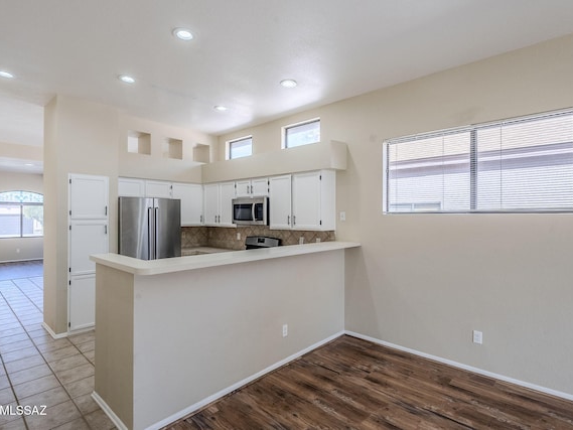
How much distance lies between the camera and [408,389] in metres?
2.78

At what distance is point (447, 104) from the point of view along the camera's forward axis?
327 centimetres

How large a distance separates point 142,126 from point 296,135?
244 centimetres

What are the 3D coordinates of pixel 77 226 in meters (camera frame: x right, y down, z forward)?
(-2.69, 0.14, 4.02)

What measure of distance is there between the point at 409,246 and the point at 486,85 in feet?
5.71

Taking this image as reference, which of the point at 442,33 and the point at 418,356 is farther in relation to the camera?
the point at 418,356

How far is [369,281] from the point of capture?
3858 mm

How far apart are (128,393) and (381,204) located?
3.03 m

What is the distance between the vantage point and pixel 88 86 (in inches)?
141

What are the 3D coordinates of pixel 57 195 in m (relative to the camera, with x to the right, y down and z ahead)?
(-2.82, -0.24, 3.85)

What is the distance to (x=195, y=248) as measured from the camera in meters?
5.79

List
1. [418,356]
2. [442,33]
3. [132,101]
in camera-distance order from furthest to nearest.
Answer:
[132,101] > [418,356] > [442,33]

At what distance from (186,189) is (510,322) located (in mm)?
4774

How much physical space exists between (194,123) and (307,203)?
2.48m

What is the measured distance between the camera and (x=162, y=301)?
88.1 inches

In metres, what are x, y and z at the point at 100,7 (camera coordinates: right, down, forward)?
(-1.31, -1.46, 2.21)

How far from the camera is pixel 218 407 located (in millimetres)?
2458

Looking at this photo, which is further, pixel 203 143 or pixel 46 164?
pixel 203 143

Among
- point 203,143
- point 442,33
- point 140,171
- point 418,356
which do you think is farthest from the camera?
point 203,143

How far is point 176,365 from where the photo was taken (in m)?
2.32

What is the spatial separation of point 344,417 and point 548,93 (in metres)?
3.13

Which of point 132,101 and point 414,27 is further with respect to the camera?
point 132,101

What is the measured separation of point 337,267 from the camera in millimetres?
3959
